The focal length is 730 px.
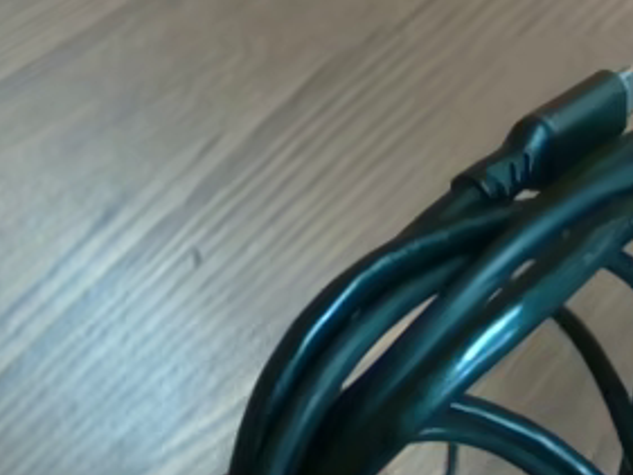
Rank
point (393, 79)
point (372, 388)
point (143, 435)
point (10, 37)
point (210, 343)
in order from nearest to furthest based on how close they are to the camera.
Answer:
1. point (372, 388)
2. point (143, 435)
3. point (210, 343)
4. point (10, 37)
5. point (393, 79)

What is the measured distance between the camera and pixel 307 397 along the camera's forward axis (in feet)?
0.284

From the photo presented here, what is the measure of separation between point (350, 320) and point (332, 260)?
333 mm

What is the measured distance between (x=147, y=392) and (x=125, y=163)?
5.06 inches

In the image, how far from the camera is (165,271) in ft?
1.291

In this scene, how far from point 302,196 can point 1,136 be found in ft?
0.559

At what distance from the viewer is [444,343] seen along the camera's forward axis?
90mm

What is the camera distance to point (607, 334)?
46.3 centimetres

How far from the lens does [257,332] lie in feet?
1.304

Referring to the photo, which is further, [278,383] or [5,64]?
[5,64]

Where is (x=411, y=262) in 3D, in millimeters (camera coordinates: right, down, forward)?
(12, 3, 94)

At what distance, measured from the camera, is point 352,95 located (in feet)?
1.527

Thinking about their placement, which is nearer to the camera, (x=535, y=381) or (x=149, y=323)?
(x=149, y=323)

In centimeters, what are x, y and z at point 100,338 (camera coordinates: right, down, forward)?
(-11.3, 5.3, 37.1)

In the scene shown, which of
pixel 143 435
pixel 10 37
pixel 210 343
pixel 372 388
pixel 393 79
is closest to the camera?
pixel 372 388

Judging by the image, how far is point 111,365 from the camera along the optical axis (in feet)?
1.209

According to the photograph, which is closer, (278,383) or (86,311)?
(278,383)

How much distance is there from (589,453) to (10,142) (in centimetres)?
37.5

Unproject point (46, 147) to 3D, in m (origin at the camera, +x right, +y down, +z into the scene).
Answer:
(-0.148, -0.049, 0.397)

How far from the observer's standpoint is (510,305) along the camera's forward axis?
9.2 centimetres

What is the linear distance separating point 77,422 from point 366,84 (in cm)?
26.7

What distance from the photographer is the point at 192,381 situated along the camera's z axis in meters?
0.378

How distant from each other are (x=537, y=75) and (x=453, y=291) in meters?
0.457
